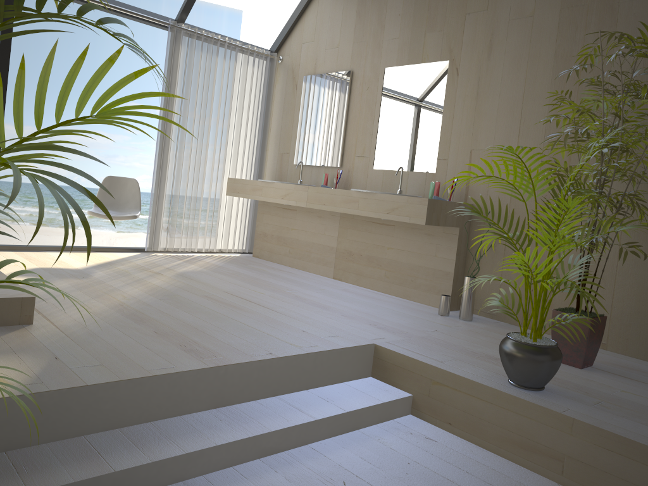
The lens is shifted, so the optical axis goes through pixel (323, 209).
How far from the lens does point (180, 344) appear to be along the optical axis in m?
2.46

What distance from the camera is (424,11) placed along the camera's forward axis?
447cm

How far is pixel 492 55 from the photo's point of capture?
3998mm

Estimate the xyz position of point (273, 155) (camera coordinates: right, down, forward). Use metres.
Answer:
(-0.52, -0.55, 5.81)

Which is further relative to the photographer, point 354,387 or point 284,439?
point 354,387

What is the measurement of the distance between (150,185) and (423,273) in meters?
12.2

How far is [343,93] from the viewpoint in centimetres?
506

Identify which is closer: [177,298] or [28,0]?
[177,298]

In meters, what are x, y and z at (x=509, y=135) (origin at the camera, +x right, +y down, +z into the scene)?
(1.28, -0.51, 3.86)

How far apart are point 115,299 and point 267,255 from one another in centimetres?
247

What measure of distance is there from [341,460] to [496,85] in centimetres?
284

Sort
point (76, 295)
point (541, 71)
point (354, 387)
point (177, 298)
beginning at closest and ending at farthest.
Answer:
point (354, 387)
point (76, 295)
point (177, 298)
point (541, 71)

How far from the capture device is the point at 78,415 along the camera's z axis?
1.86 m

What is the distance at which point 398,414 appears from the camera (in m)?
2.59

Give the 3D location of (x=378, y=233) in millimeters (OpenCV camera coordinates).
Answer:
(435, 191, 4502)

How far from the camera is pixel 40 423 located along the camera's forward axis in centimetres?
179

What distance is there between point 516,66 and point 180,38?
293 centimetres

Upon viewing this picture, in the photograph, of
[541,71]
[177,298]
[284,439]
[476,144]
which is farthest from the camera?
[476,144]

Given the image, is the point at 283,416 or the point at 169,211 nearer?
the point at 283,416

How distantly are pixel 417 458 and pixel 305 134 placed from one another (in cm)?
368

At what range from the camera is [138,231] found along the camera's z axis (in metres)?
15.0

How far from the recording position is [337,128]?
16.7 ft

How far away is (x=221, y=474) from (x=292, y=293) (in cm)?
208
